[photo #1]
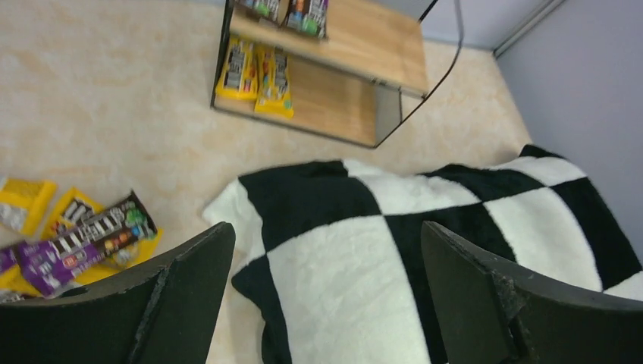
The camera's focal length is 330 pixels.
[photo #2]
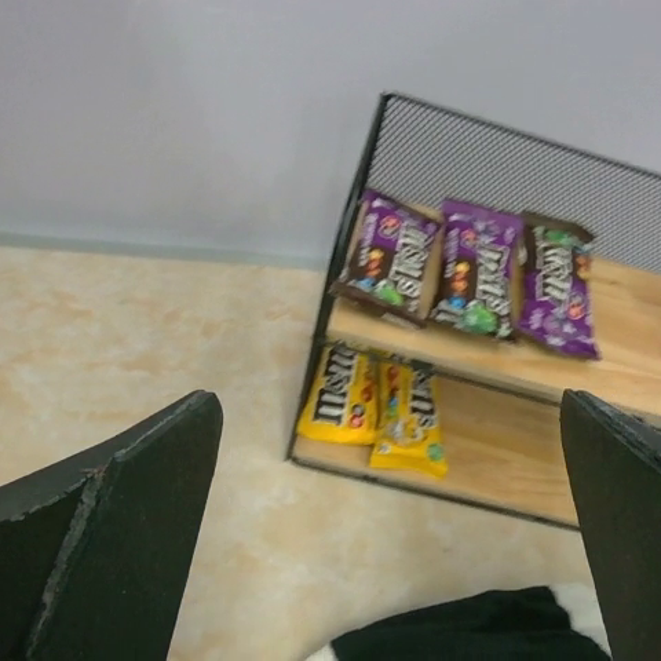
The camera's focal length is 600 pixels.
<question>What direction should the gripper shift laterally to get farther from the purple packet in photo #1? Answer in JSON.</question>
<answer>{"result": "right"}</answer>
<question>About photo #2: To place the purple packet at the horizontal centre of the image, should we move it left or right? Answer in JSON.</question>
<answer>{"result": "left"}</answer>
